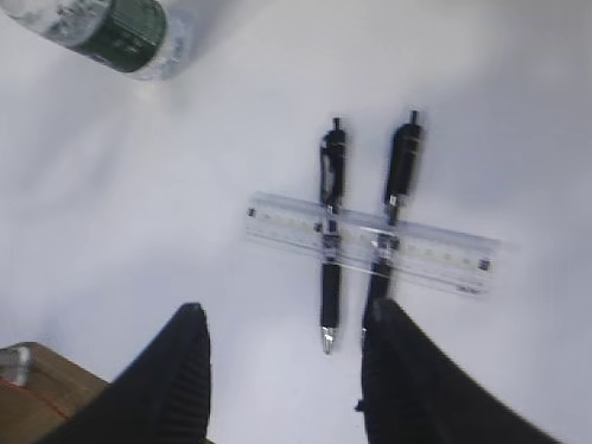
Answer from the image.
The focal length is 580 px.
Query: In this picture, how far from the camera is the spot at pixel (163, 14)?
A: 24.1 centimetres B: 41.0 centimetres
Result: B: 41.0 centimetres
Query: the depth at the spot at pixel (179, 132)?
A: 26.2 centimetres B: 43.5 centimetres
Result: B: 43.5 centimetres
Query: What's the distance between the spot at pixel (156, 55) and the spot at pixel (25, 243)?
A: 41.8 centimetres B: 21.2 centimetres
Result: B: 21.2 centimetres
